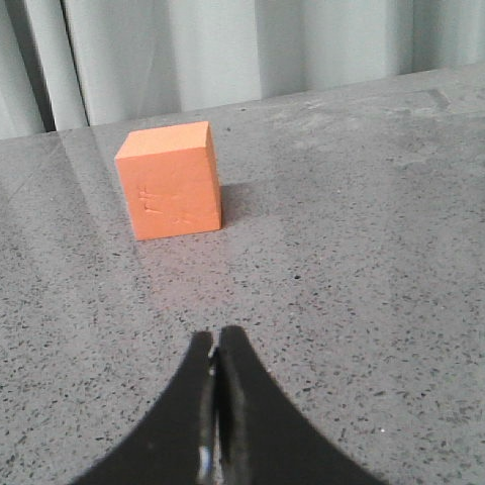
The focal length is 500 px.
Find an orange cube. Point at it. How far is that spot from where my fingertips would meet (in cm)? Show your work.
Where the fingertips would meet: pixel (228, 367), depth ≈ 11.7 cm
Orange cube: pixel (172, 180), depth ≈ 32.3 cm
Ahead = object depth - fingertip depth = 32.3 - 11.7 = 20.6 cm
Right of the fingertips ≈ -3.1 cm
Down from the fingertips ≈ -6.5 cm
Total distance = sqrt(ahead^2 + right^2 + down^2) = sqrt(20.6^2 + (-3.1)^2 + (-6.5)^2) = 21.8 cm
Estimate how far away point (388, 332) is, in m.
0.227
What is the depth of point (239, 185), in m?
0.404
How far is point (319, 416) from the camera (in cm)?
19.3
